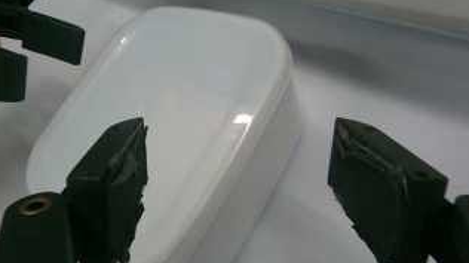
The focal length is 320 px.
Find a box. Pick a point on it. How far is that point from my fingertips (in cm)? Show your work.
Where the fingertips would meet: at (237, 141), depth ≈ 11.2 cm
Box: at (180, 131), depth ≈ 13.6 cm
Ahead = object depth − fingertip depth = 13.6 − 11.2 = 2.4 cm
Right of the fingertips ≈ -2.2 cm
Down from the fingertips ≈ -0.3 cm
Total distance = √(ahead² + right² + down²) = √(2.4² + (-2.2)² + (-0.3)²) = 3.3 cm
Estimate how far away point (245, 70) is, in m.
0.137
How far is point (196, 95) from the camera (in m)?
0.142
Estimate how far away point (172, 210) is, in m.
0.119
